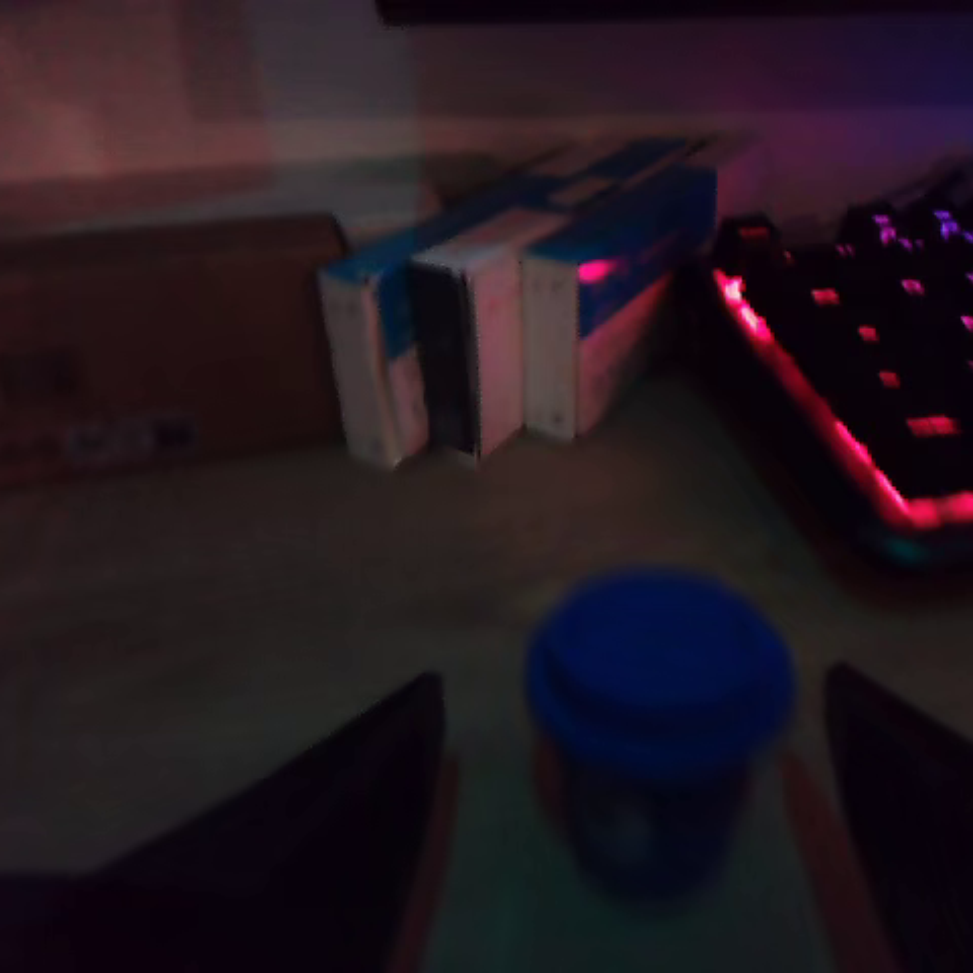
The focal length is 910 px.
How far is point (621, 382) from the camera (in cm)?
26.1
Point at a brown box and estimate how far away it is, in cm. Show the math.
Pixel: (126, 349)
Opposite edges: (127, 232), (149, 466)
Apparent size = √((149 − 127)² + (466 − 232)²) = 235 px
Actual size ≈ 5.7 cm
Distance from the camera = focal length × actual size / apparent size = 910 × 5.7 / 235 = 22.1 cm
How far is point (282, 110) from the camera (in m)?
0.28
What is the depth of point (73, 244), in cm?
22.0
